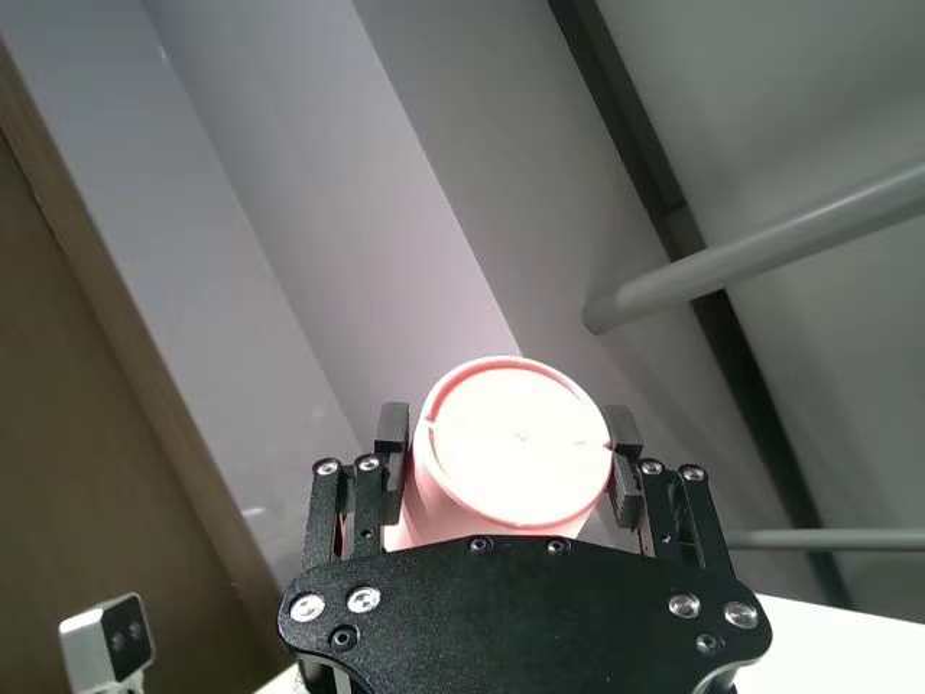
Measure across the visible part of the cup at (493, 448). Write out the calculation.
Real size ~ 5.6 cm
Opposite edges: (411, 454), (611, 441)
Apparent size = sqrt((611 - 411)**2 + (454 - 441)**2) = 200 px
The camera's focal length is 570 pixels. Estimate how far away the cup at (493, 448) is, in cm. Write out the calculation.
Distance from the camera = focal length * real size / apparent size = 570 * 5.6 / 200 = 16.0 cm
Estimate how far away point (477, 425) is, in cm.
15.5
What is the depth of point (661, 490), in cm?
14.7
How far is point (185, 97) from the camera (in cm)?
105.4
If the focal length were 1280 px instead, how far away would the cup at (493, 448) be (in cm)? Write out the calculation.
Distance from the camera = focal length * real size / apparent size = 1280 * 5.6 / 200 = 35.8 cm
